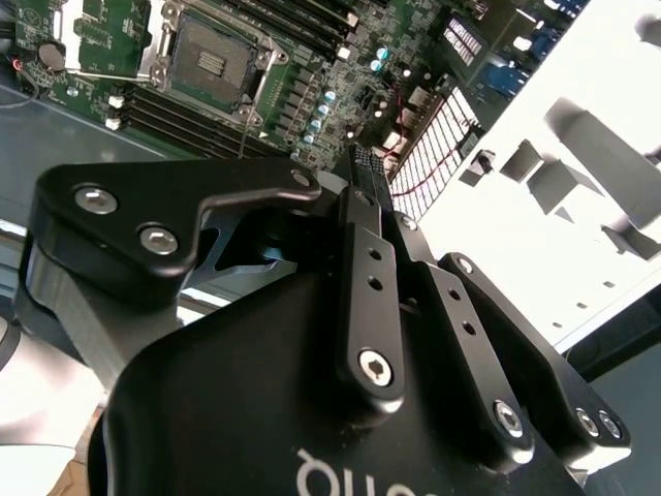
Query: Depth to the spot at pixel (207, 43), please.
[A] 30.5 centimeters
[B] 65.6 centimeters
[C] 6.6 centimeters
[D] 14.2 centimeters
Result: A
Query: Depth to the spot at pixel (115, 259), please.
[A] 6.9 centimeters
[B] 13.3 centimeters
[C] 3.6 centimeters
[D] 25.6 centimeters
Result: A
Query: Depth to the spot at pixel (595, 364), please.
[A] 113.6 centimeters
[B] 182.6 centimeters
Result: B
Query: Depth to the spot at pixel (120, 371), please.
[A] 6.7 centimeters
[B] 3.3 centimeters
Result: A
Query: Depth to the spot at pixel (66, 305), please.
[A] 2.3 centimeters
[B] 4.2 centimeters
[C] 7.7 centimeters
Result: C
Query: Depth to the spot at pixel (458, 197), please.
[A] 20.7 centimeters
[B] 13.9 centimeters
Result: A
